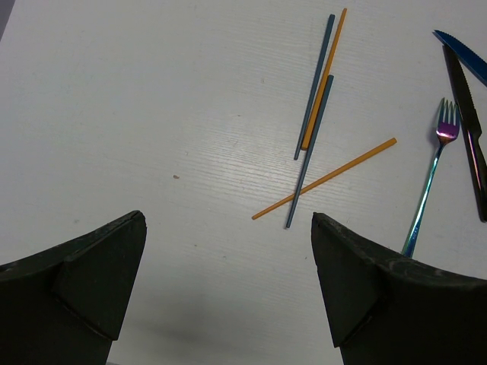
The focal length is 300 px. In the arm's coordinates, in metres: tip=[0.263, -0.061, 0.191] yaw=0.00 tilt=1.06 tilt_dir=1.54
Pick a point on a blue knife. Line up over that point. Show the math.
Blue knife: at (467, 56)
Spot straight below the gripper: (225, 229)
Offset right in the image: about 0.291 m
Offset up in the image: about 0.207 m
Image right, in the arm's axes = (cos(yaw), sin(yaw)) = (cos(0.00), sin(0.00)) = (1.000, 0.000)
Image up, in the arm's axes = (-sin(yaw), cos(yaw)) = (0.000, 1.000)
Move = offset right * image right + offset up * image up = 0.291 * (1.000, 0.000) + 0.207 * (0.000, 1.000) = (0.291, 0.207) m
New position = tip + move = (0.263, -0.061) + (0.291, 0.207) = (0.554, 0.146) m
Length of the move = sqrt(0.291^2 + 0.207^2) = 0.357 m
Already lined up (within 0.02 m)? 0.357 >= 0.02, so no
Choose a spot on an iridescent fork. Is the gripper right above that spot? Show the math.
Iridescent fork: at (449, 117)
Spot straight below the gripper: (225, 229)
Offset right in the image: about 0.253 m
Offset up in the image: about 0.126 m
Image right, in the arm's axes = (cos(yaw), sin(yaw)) = (cos(0.00), sin(0.00)) = (1.000, 0.000)
Image up, in the arm's axes = (-sin(yaw), cos(yaw)) = (0.000, 1.000)
Move = offset right * image right + offset up * image up = 0.253 * (1.000, 0.000) + 0.126 * (0.000, 1.000) = (0.253, 0.126) m
New position = tip + move = (0.263, -0.061) + (0.253, 0.126) = (0.516, 0.065) m
Length of the move = sqrt(0.253^2 + 0.126^2) = 0.283 m
Lined up (within 0.02 m)? 0.283 >= 0.02, so no
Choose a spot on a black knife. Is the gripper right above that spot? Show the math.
Black knife: at (470, 125)
Spot straight below the gripper: (225, 229)
Offset right in the image: about 0.285 m
Offset up in the image: about 0.120 m
Image right, in the arm's axes = (cos(yaw), sin(yaw)) = (cos(0.00), sin(0.00)) = (1.000, 0.000)
Image up, in the arm's axes = (-sin(yaw), cos(yaw)) = (0.000, 1.000)
Move = offset right * image right + offset up * image up = 0.285 * (1.000, 0.000) + 0.120 * (0.000, 1.000) = (0.285, 0.120) m
New position = tip + move = (0.263, -0.061) + (0.285, 0.120) = (0.548, 0.059) m
Length of the move = sqrt(0.285^2 + 0.120^2) = 0.309 m
Lined up (within 0.02 m)? 0.309 >= 0.02, so no
